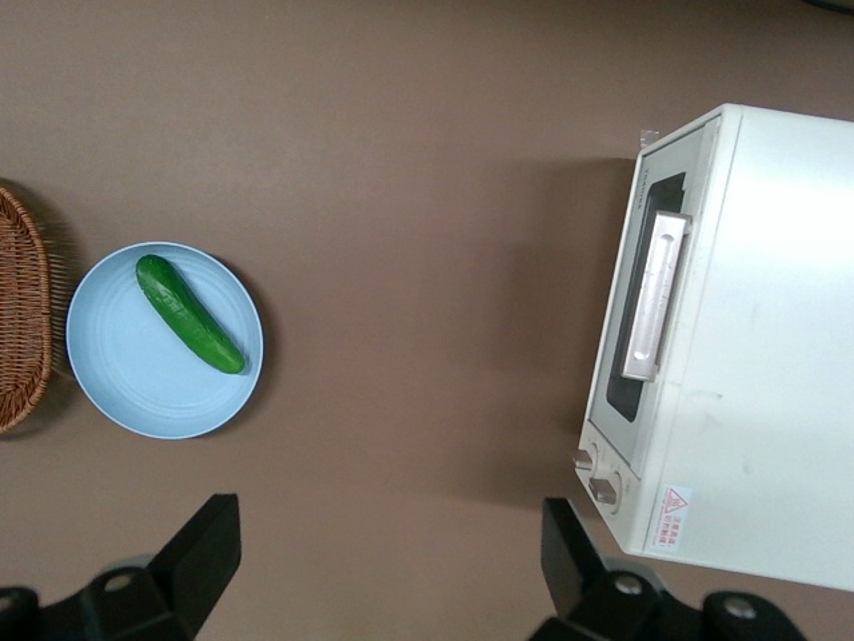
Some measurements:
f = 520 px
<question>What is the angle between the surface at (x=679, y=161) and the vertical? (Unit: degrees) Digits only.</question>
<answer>4</answer>
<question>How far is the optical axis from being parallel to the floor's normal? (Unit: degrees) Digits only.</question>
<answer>7</answer>
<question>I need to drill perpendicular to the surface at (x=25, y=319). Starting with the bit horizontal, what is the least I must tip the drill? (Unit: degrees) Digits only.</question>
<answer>86</answer>
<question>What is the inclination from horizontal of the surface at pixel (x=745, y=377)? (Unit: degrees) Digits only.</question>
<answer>1</answer>
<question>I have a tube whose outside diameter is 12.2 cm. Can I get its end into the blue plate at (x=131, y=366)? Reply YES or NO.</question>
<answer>YES.</answer>
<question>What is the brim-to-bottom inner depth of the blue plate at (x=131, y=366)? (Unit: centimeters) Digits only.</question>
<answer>1.6</answer>
